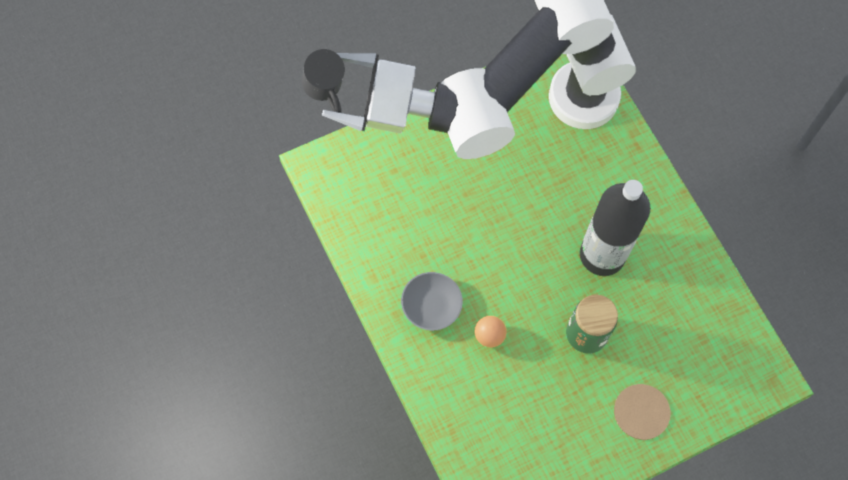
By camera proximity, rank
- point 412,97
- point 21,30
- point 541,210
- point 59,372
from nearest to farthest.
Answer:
point 412,97
point 541,210
point 59,372
point 21,30

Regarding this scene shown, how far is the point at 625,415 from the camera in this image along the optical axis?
227.1 cm

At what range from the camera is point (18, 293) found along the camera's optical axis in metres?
3.30

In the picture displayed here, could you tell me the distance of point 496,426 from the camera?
2260mm

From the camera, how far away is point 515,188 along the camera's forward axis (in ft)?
7.97

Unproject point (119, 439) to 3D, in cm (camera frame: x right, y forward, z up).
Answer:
(-76.0, 317.2, -49.8)

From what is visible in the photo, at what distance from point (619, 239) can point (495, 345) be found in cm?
29.6

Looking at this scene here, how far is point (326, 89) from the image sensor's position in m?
2.06

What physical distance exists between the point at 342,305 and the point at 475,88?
1337 millimetres

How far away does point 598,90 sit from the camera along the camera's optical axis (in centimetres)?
234.8

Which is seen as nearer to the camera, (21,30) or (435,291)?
(435,291)

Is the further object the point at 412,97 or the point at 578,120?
the point at 578,120

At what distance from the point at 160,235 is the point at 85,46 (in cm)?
62.0

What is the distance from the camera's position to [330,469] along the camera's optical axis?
316.2 centimetres

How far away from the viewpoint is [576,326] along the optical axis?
2.23 metres

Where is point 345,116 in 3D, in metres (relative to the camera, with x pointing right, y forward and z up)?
(-0.129, 2.082, 0.202)

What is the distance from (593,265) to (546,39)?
0.46 m
